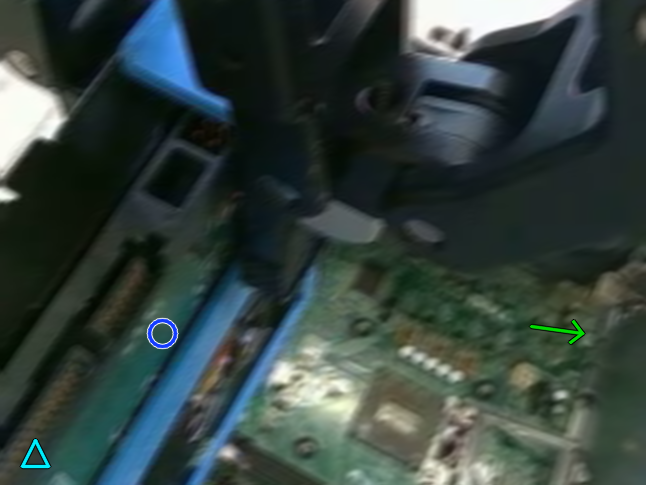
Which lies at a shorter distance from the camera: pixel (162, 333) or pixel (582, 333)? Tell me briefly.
pixel (162, 333)
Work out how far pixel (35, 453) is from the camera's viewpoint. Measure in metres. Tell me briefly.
I'd estimate 0.11 m.
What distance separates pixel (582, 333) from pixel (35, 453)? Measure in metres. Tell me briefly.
Roughly 0.44 m.
